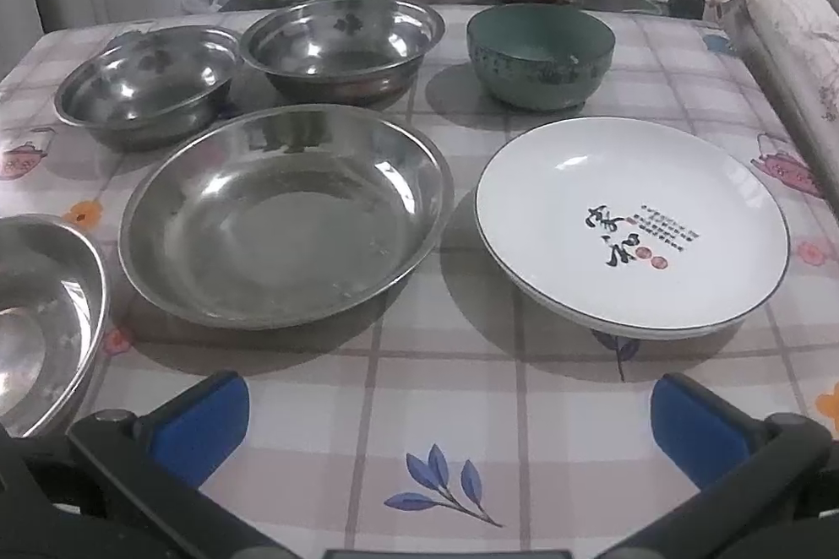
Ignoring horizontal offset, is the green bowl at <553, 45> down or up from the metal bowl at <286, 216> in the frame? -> Up.
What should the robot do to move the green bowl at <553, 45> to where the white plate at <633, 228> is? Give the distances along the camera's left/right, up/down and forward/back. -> 23 millimetres to the right, 158 millimetres down and 143 millimetres back.
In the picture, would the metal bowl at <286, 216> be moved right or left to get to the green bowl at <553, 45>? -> Right.
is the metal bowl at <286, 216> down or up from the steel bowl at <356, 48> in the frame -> Down.
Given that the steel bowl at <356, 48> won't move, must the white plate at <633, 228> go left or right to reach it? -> Left.
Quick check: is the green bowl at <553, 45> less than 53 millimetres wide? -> No.
